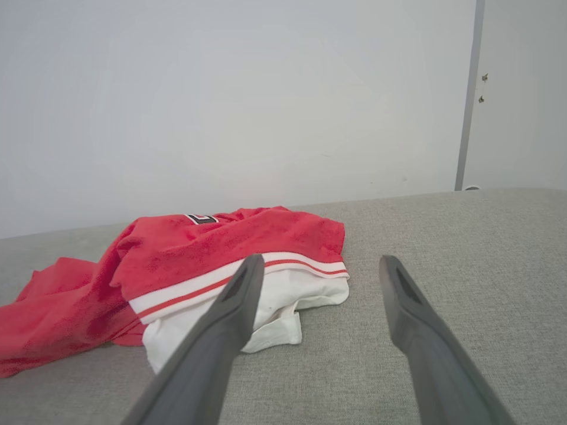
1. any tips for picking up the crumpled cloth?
pinch a fold and lift gently
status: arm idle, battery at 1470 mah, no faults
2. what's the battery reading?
1470 mah
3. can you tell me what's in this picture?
a crumpled red and white piece of clothing lies on a grey surface in front of a pale wall, with two dark gripper fingers in the foreground.
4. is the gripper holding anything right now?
no, nothing between its fingers
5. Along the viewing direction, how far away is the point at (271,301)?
approximately 20.1 centimetres
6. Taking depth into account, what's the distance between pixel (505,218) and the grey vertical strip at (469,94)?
approximately 27.0 centimetres
